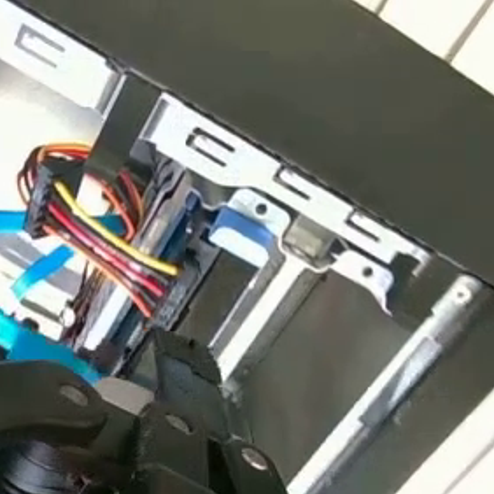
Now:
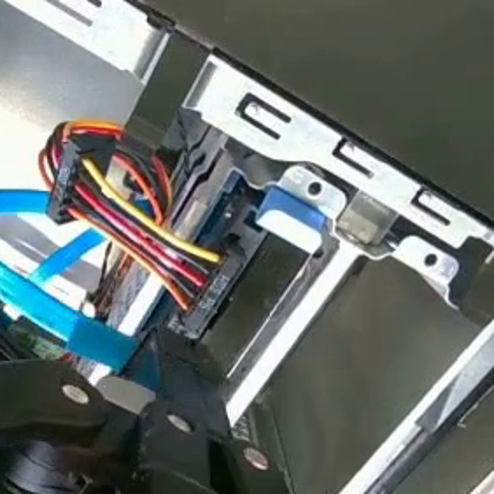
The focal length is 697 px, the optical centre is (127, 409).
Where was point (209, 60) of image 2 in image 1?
[162, 97]
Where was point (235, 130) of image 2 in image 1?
[187, 159]
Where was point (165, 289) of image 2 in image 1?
[131, 299]
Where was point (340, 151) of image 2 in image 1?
[280, 177]
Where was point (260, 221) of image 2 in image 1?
[212, 238]
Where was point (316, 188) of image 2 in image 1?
[262, 208]
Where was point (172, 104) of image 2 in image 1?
[130, 136]
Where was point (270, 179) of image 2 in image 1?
[222, 200]
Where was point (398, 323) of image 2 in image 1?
[354, 327]
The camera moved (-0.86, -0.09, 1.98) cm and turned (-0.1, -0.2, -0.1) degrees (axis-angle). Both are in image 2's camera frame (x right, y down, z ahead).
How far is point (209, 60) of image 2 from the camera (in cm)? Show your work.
Match in image 1: (162, 97)
Lens distortion: small
Corrected for the turn = (162, 97) rotated by (0.1, 0.2, 0.1) degrees = (165, 96)
Disparity in x = 165 - 209 = -44 px
Pixels from centre = 165 - 127 = 38 px
Depth = (focal length * move right - pixels from centre * move ahead) / disparity = (697 * (-0.86) - 38 * 1.98) / (-44) = (-599.42 - 75.24) / (-44) = -674.66 / (-44) = 15.3 cm
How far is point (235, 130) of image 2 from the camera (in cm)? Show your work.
Match in image 1: (187, 159)
Lens distortion: small
Corrected for the turn = (187, 159) rotated by (0.1, 0.2, 0.1) degrees = (190, 158)
Disparity in x = 190 - 235 = -45 px
Pixels from centre = 190 - 127 = 63 px
Depth = (focal length * move right - pixels from centre * move ahead) / disparity = (697 * (-0.86) - 63 * 1.98) / (-45) = (-599.42 - 124.74) / (-45) = -724.16 / (-45) = 16.1 cm
